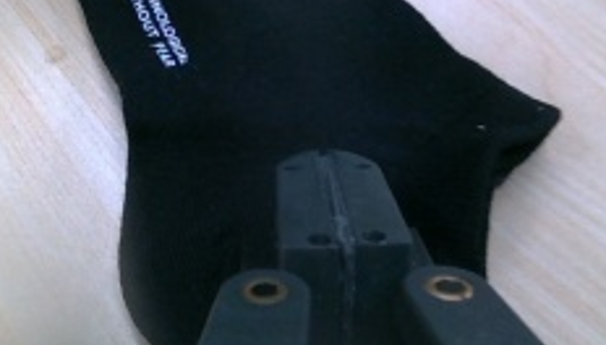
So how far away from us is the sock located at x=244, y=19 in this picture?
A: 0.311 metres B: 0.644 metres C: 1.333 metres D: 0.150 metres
D
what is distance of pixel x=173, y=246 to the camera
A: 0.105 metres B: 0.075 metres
A
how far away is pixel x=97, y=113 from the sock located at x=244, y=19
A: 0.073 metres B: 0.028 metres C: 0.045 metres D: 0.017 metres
C
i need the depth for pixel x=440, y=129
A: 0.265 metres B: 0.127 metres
B
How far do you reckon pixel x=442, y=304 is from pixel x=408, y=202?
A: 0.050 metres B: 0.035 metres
A
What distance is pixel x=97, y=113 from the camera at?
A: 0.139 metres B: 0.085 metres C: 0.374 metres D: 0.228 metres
A
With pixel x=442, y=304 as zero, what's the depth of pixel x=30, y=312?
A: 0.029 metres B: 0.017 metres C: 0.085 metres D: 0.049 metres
D
